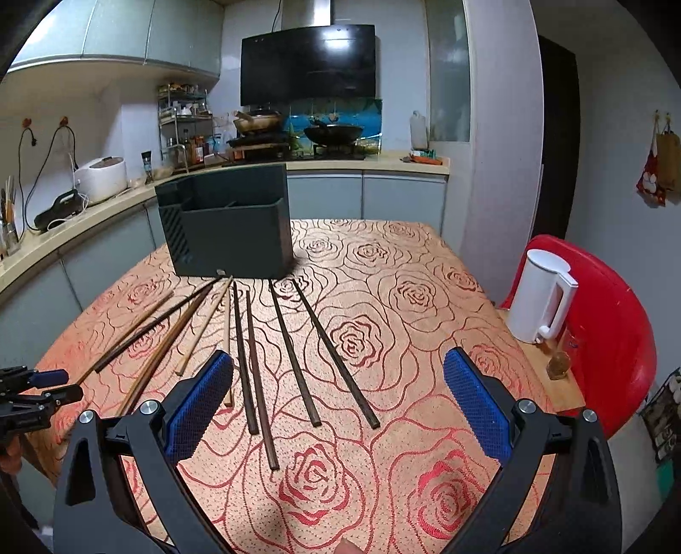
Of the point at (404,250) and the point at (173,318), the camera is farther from the point at (404,250).
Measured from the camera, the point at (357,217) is 120.1 centimetres away.
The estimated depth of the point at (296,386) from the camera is 22.0 centimetres.
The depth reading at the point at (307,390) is 21.2 centimetres.
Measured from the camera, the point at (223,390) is 9.9 centimetres away.
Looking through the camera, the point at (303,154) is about 152.9 centimetres away.
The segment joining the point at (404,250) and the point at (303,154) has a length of 134.0 centimetres.
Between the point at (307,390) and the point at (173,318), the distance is 21.8 centimetres.
